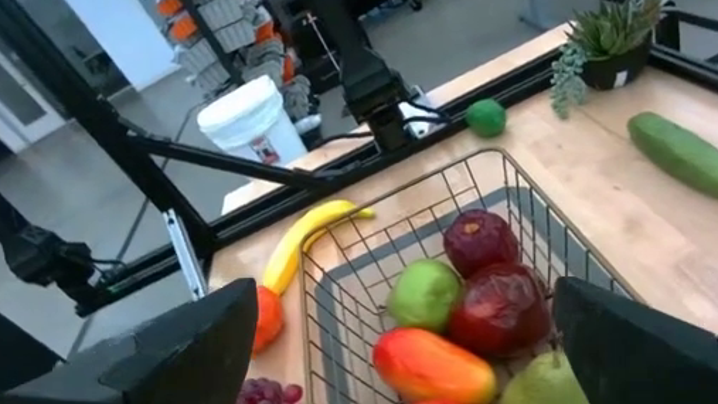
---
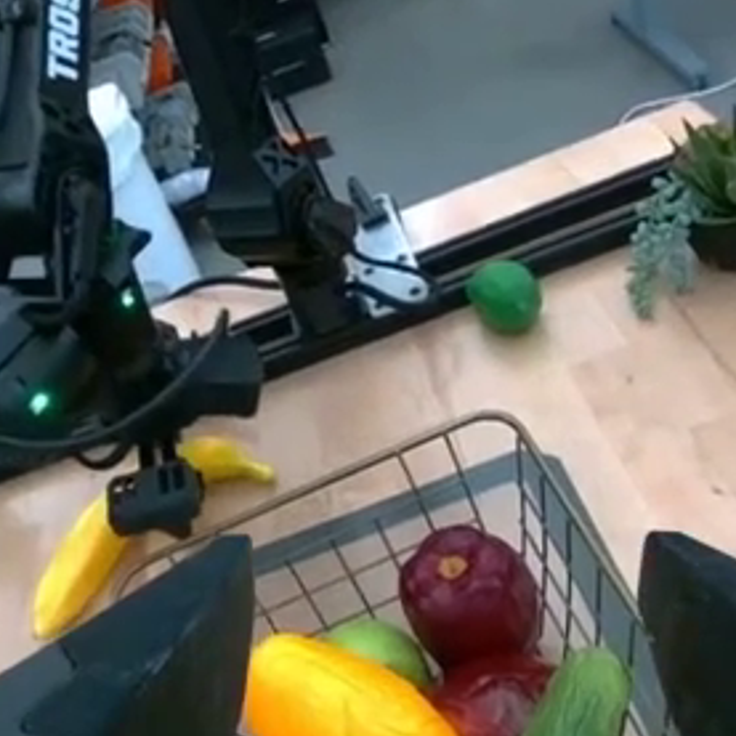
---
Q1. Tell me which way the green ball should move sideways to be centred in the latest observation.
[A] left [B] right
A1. [A]

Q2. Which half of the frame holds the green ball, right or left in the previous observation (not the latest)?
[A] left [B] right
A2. [B]

